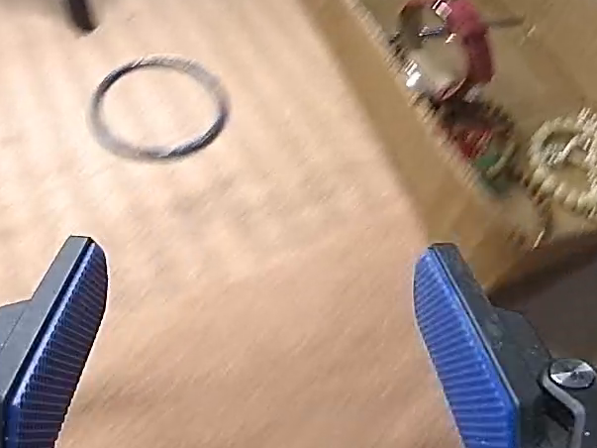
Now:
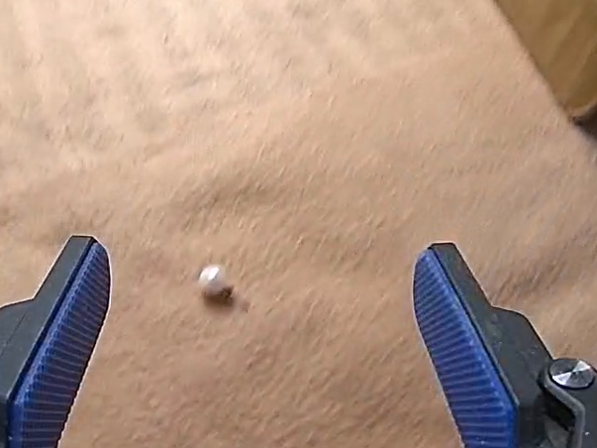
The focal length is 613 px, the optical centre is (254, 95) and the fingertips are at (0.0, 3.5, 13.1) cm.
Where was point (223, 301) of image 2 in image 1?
out of view
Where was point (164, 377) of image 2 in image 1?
out of view
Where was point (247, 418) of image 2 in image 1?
out of view
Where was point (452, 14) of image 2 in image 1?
[344, 193]
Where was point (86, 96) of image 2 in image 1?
out of view
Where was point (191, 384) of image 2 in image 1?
out of view
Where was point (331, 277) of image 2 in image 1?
out of view
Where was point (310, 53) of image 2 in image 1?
[185, 254]
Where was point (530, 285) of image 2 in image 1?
out of view
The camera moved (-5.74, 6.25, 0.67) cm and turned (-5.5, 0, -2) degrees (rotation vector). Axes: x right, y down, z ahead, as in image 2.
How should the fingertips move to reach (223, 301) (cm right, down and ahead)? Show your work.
Match in image 1: out of view, so can't triangulate
Estimated depth ≈ 19.6 cm
Right of the camera ≈ -1.0 cm
Down from the camera ≈ 6.9 cm
Offset = (right, down, depth) − fingertips = (-1.0, 6.9, 19.6) − (0.0, 3.5, 13.1) = (-1.0, 3.4, 6.5) cm
Is that point where the fingertips would close? no
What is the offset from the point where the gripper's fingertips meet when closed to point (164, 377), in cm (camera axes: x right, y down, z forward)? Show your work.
Match in image 1: out of view, so can't triangulate
Estimated depth ≈ 17.7 cm
Right of the camera ≈ -2.8 cm
Down from the camera ≈ 8.9 cm
Offset = (right, down, depth) − fingertips = (-2.8, 8.9, 17.7) − (0.0, 3.5, 13.1) = (-2.8, 5.4, 4.6) cm
Is that point where the fingertips would close? no
